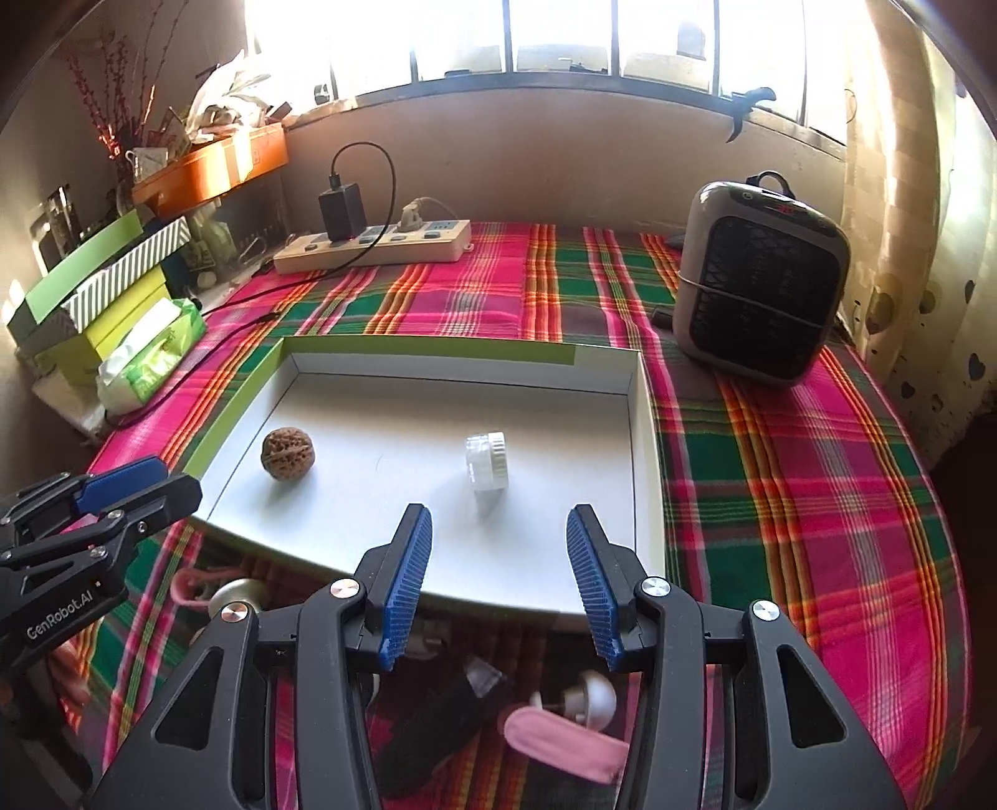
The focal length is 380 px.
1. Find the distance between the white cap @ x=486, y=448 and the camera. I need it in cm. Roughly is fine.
Looks like 18 cm.
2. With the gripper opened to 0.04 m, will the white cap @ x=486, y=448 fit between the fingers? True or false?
true
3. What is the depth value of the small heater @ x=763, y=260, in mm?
The small heater @ x=763, y=260 sits about 177 mm away.
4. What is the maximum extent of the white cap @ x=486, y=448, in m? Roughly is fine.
Somewhere around 0.03 m.
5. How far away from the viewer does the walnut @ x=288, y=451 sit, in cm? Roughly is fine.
About 19 cm.
